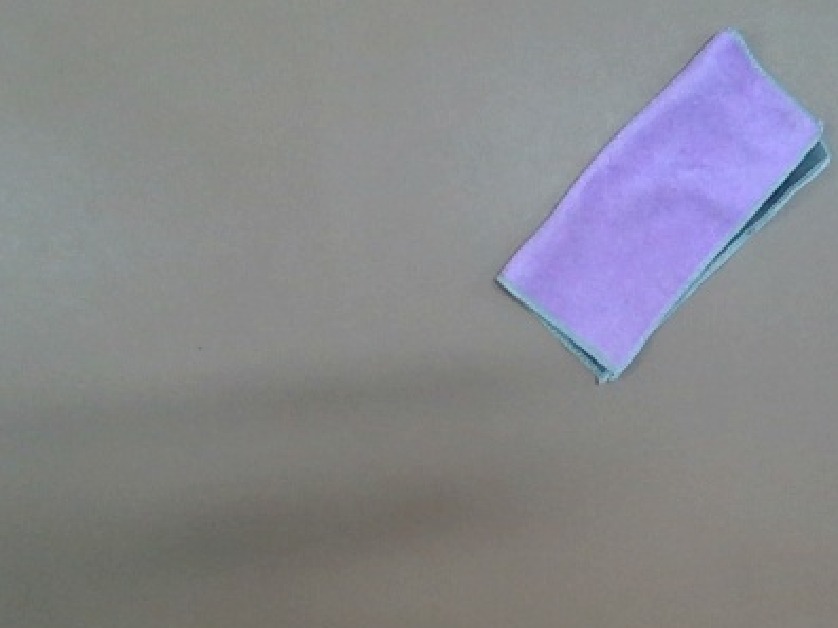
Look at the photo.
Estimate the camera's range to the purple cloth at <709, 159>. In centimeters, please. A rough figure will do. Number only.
59
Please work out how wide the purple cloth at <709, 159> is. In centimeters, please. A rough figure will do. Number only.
12
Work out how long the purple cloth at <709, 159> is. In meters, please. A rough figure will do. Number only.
0.24
